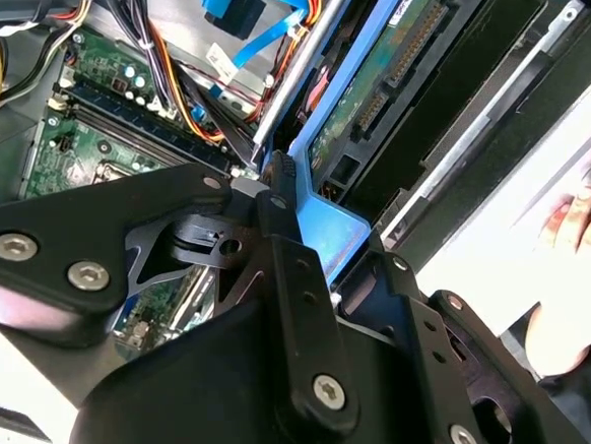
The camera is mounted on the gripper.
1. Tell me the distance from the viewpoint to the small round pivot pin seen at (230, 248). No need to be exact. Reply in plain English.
It's about 5 inches away.
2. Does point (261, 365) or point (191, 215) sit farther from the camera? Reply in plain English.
Point (191, 215) sits farther back.
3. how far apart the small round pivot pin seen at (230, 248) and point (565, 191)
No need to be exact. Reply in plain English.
approx 15 inches
